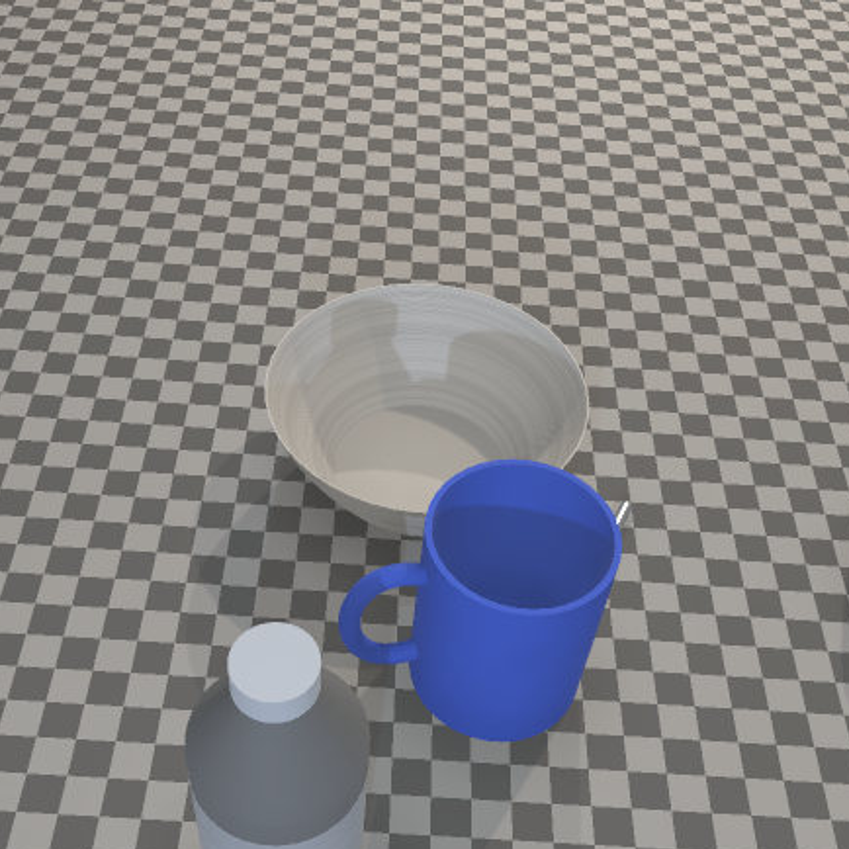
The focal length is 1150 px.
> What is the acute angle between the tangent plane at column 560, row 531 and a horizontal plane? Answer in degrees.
90
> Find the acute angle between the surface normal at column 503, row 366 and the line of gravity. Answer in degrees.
60
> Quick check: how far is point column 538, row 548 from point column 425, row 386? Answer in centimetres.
15.9
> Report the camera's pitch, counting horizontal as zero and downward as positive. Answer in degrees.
46
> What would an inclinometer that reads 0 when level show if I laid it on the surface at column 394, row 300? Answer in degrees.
69
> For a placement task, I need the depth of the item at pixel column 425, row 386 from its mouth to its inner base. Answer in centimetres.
6.3
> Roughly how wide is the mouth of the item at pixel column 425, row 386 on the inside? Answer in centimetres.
16.7
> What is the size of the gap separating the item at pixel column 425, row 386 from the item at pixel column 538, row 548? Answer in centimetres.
0.5
